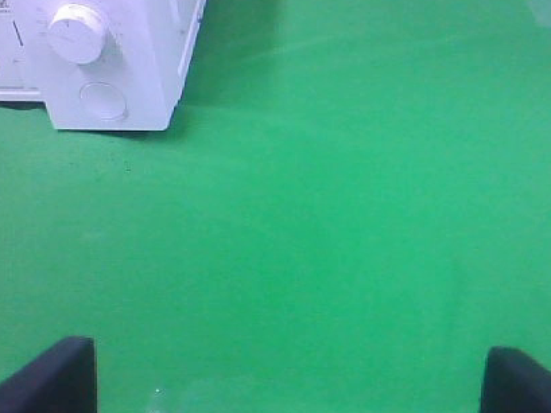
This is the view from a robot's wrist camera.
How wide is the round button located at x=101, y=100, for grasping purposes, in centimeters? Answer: I'd put it at 3.3 centimeters.
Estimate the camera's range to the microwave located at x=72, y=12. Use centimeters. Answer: Roughly 44.4 centimeters from the viewpoint.
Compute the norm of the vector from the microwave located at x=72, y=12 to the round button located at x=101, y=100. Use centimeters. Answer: Just about 7.7 centimeters.
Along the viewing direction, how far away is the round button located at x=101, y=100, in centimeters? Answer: 50.6 centimeters, roughly.
